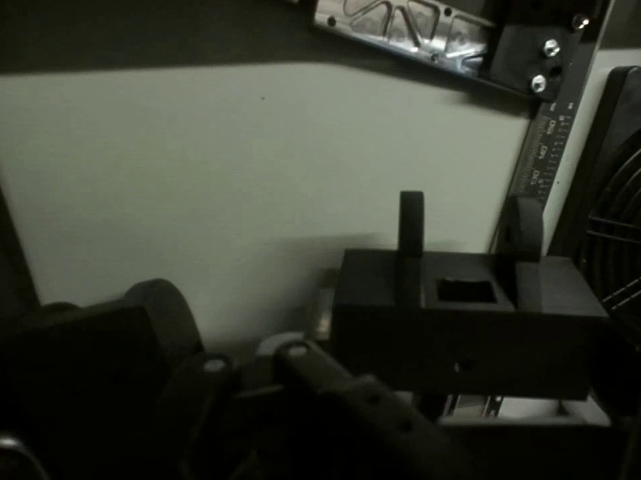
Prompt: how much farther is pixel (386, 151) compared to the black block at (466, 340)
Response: 5.3cm.

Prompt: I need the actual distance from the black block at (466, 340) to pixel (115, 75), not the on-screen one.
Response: 14.7cm.

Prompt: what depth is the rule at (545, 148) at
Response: 18.9cm.

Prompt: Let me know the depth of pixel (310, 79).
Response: 18.0cm.

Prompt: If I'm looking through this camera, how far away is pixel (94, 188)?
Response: 18.8cm.

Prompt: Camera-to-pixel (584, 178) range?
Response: 19.1cm.

